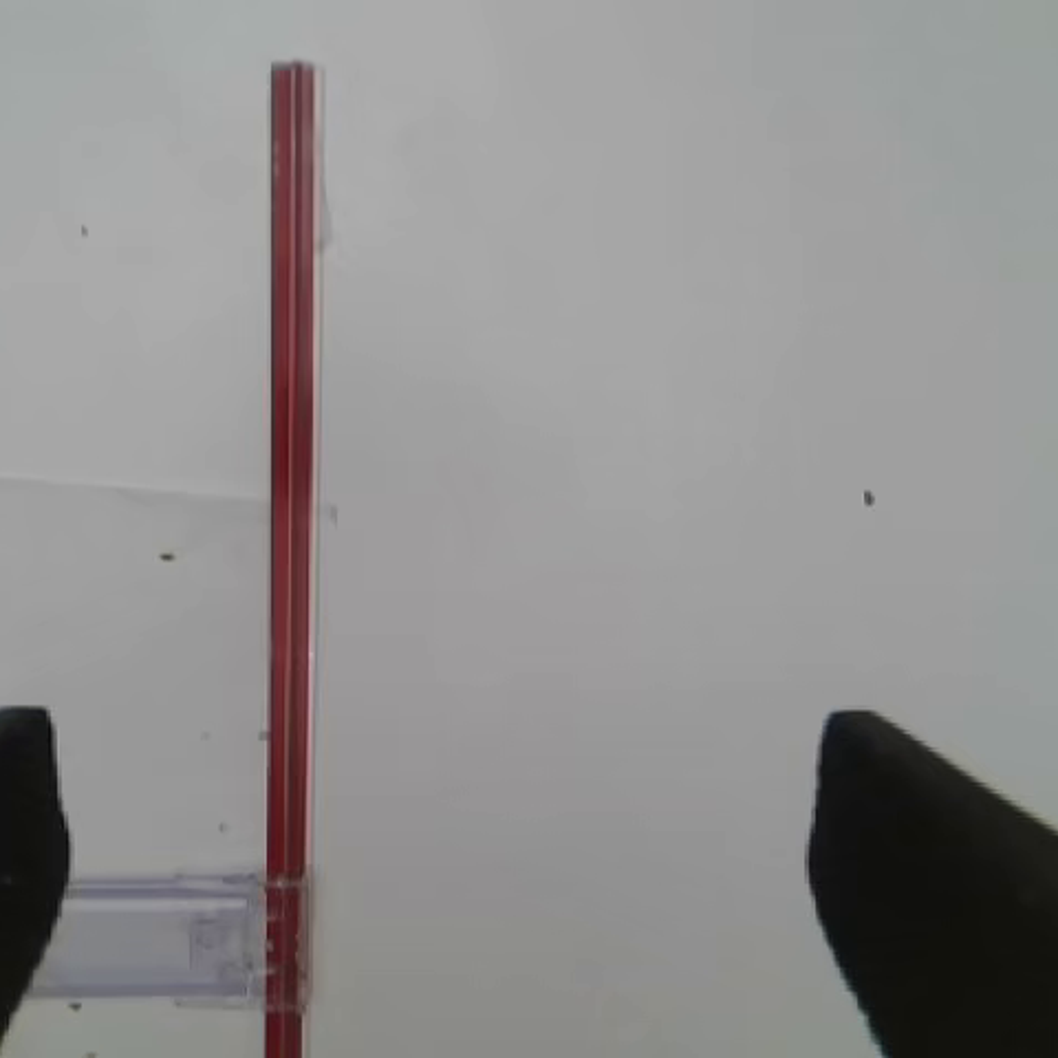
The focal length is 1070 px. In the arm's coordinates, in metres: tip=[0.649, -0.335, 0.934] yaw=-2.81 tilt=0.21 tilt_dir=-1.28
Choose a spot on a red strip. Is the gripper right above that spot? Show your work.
Red strip: pixel (294, 552)
Where the gripper would land: (428, 517)
Offset right in the image ≈ -0.036 m
Offset up in the image ≈ -0.009 m
Image right, in the arm's axes = (cos(yaw), sin(yaw)) = (cos(-2.81), sin(-2.81)) = (-0.946, -0.326)
Image up, in the arm's axes = (-sin(yaw), cos(yaw)) = (0.326, -0.946)
Move = offset right · image right + offset up · image up = -0.036 · (-0.946, -0.326) + (-0.009) · (0.326, -0.946) = (0.031, 0.020) m
Goal = tip + move = (0.649, -0.335) + (0.031, 0.020) = (0.680, -0.315) m
Length of the move = √(0.031² + 0.020²) = 0.037 m
Lined up (within 0.02 m)? 0.037 ≥ 0.02, so no
